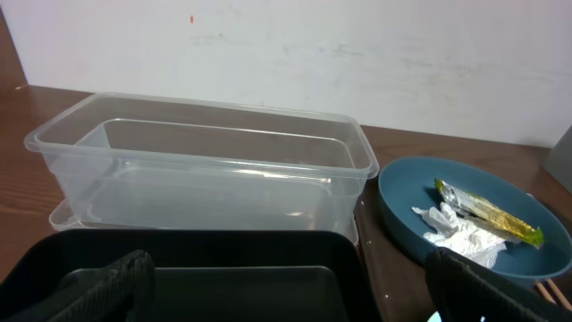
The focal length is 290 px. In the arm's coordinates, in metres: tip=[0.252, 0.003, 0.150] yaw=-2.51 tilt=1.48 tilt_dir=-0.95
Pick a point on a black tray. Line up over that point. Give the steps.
Black tray: at (235, 275)
Going straight down, the gripper lands: below the image
Gap right in the image ~ -0.028 m
Gap up in the image ~ 0.112 m
Image right, in the arm's axes = (cos(yaw), sin(yaw)) = (cos(-2.51), sin(-2.51)) = (-0.807, -0.590)
Image up, in the arm's axes = (-sin(yaw), cos(yaw)) = (0.590, -0.807)
Move = gap right * image right + gap up * image up = -0.028 * (-0.807, -0.590) + 0.112 * (0.590, -0.807) = (0.089, -0.074) m
Goal = tip + move = (0.252, 0.003) + (0.089, -0.074) = (0.341, -0.071) m
Length of the move = sqrt(0.089**2 + (-0.074)**2) = 0.116 m
Lined up already (within 0.02 m)? 0.116 >= 0.02, so no
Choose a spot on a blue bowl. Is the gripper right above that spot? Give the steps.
Blue bowl: at (527, 264)
Going straight down, the gripper lands: below the image
Gap right in the image ~ 0.265 m
Gap up in the image ~ 0.134 m
Image right, in the arm's axes = (cos(yaw), sin(yaw)) = (cos(-2.51), sin(-2.51)) = (-0.807, -0.590)
Image up, in the arm's axes = (-sin(yaw), cos(yaw)) = (0.590, -0.807)
Move = gap right * image right + gap up * image up = 0.265 * (-0.807, -0.590) + 0.134 * (0.590, -0.807) = (-0.135, -0.264) m
Goal = tip + move = (0.252, 0.003) + (-0.135, -0.264) = (0.117, -0.261) m
Length of the move = sqrt((-0.135)**2 + (-0.264)**2) = 0.297 m
Lined up (within 0.02 m)? 0.297 >= 0.02, so no
